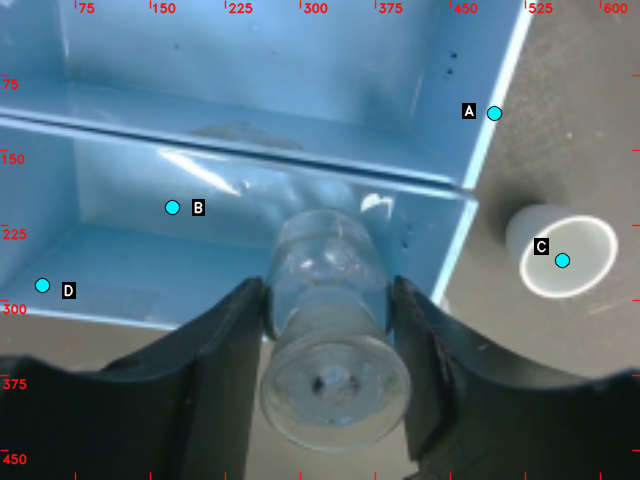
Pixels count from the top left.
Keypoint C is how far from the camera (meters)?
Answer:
0.204
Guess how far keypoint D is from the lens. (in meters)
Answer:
0.163
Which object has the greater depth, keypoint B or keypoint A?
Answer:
keypoint B
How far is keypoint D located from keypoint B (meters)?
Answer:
0.068
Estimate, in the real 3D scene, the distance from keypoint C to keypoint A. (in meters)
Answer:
0.119
